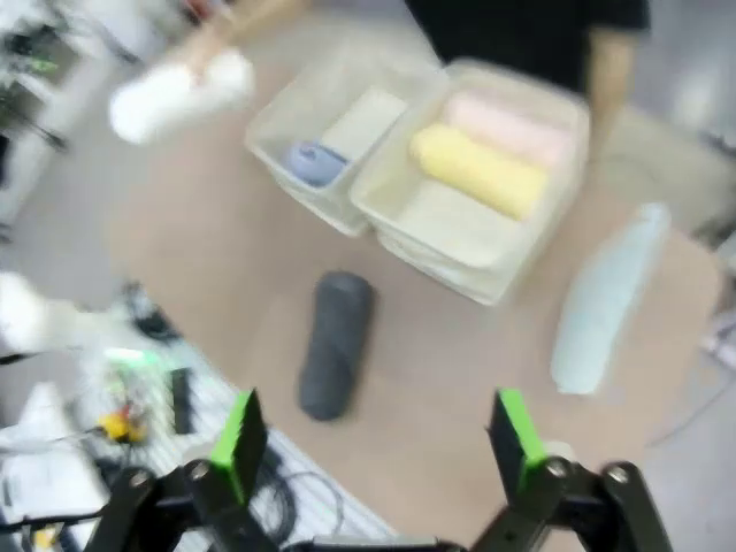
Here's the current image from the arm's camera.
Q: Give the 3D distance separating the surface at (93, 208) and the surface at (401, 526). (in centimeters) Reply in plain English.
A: The distance from the surface at (93, 208) to the surface at (401, 526) is 277.6 cm.
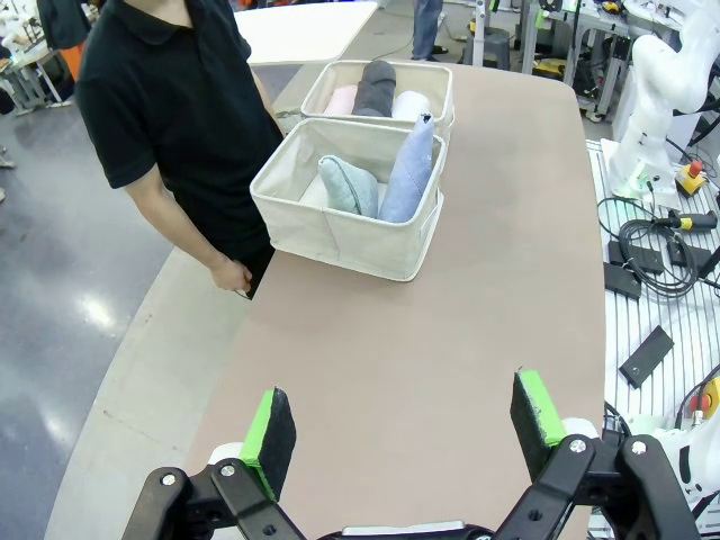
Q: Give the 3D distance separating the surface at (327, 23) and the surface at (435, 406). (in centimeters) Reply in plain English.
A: The distance from the surface at (327, 23) to the surface at (435, 406) is 141.1 cm.
